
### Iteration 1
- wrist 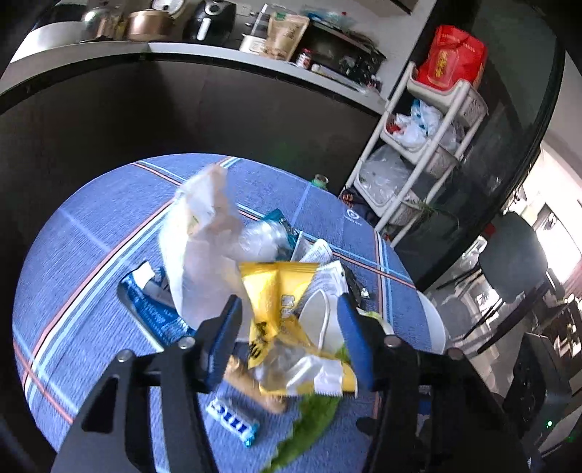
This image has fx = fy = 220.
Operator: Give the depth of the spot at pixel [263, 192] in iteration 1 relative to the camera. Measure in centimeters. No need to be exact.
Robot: 36 cm

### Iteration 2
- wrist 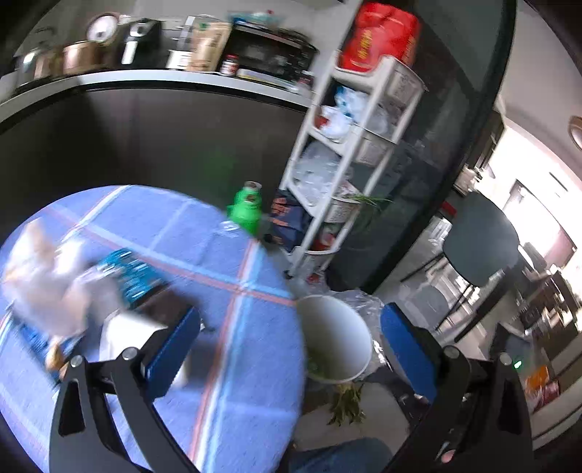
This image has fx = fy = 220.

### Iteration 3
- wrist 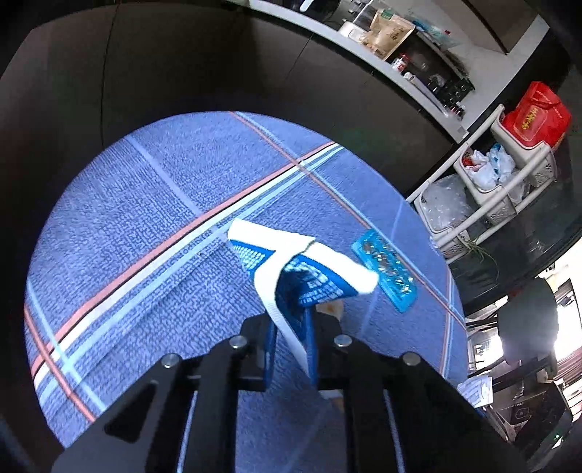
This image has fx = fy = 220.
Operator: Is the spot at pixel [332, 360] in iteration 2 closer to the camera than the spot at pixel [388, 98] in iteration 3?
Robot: yes
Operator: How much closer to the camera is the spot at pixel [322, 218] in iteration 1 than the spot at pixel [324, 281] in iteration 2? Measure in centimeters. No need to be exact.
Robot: 75 cm
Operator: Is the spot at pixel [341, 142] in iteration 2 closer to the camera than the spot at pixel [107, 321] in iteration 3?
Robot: no
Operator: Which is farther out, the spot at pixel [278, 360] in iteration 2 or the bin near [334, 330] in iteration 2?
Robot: the bin near [334, 330] in iteration 2
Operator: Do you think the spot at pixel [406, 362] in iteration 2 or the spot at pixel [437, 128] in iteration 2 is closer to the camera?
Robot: the spot at pixel [406, 362] in iteration 2
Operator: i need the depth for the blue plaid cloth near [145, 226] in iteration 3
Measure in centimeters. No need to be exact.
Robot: 14 cm
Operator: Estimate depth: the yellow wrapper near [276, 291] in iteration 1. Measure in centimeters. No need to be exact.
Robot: 12 cm
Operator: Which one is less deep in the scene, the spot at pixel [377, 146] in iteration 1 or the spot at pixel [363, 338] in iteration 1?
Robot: the spot at pixel [363, 338] in iteration 1
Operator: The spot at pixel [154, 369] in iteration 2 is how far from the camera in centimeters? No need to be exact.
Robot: 6 cm
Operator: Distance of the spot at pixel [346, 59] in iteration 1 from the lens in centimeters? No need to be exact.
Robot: 98 cm
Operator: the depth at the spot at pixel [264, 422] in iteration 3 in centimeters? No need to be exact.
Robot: 11 cm
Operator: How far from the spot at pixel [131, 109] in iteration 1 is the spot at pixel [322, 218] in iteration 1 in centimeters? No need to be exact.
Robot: 94 cm
